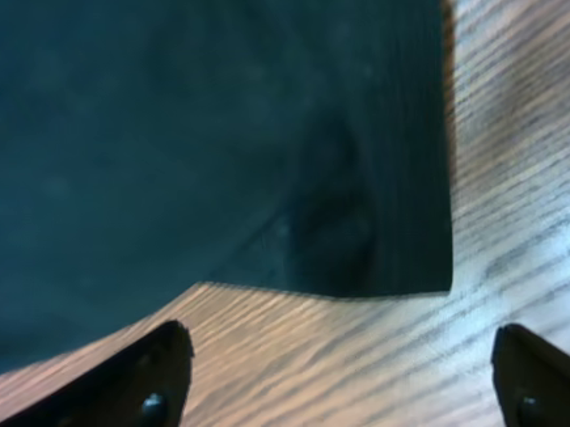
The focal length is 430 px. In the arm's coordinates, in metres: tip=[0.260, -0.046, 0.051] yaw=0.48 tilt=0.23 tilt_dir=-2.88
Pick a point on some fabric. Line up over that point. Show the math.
Fabric: pixel (185, 100)
Going straight down, the gripper lands at: (379, 231)
Gap right in the picture ≈ -0.068 m
Gap up in the picture ≈ 0.042 m
Picture right, in the arm's axes = (cos(yaw), sin(yaw)) = (cos(0.48), sin(0.48)) = (0.887, 0.462)
Picture up, in the arm's axes = (-sin(yaw), cos(yaw)) = (-0.462, 0.887)
Move = gap right × picture right + gap up × picture up = -0.068 × (0.887, 0.462) + 0.042 × (-0.462, 0.887) = (-0.080, 0.006) m
Goal = tip + move = (0.260, -0.046) + (-0.080, 0.006) = (0.180, -0.040) m
Distance to move = √((-0.080)² + 0.006²) = 0.080 m
Lined up to begin with (within 0.02 m)? 0.080 ≥ 0.02, so no
